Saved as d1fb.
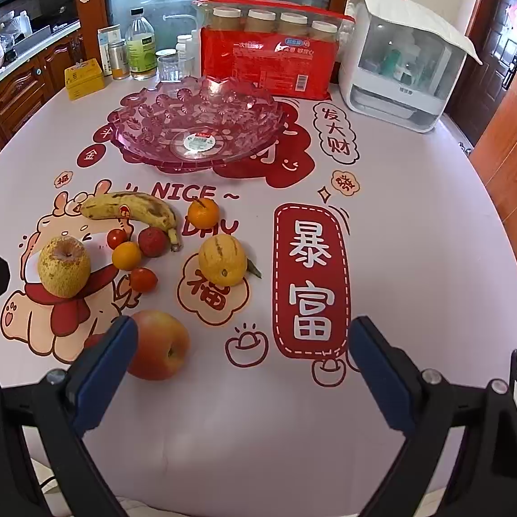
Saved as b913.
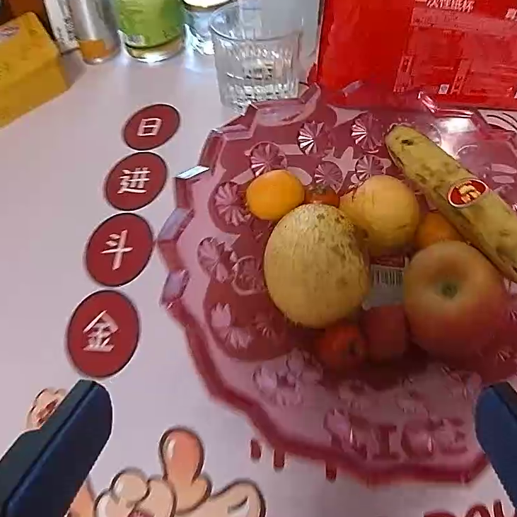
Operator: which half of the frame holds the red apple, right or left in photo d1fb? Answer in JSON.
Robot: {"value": "left"}
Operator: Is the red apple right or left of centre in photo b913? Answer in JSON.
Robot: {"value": "right"}
